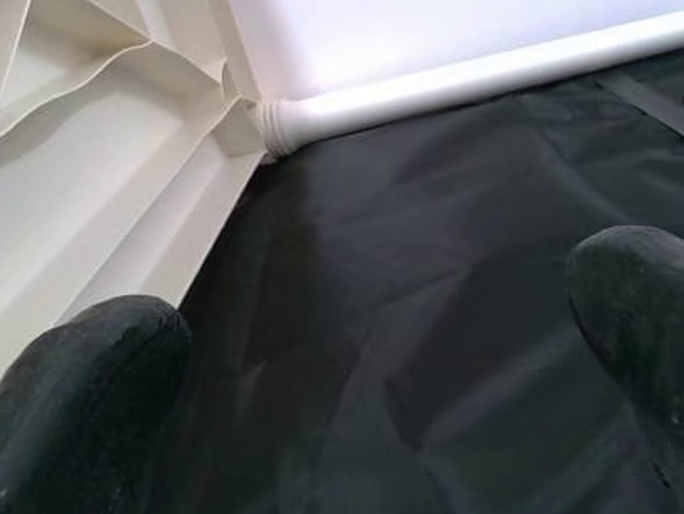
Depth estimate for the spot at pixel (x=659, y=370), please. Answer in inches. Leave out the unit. 3
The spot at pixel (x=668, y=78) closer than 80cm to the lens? Yes.
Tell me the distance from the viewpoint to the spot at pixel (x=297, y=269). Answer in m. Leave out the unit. 0.45
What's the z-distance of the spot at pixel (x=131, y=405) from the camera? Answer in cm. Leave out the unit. 8
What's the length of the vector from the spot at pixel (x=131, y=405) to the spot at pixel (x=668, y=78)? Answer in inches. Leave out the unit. 23
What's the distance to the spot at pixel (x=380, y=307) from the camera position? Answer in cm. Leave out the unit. 39
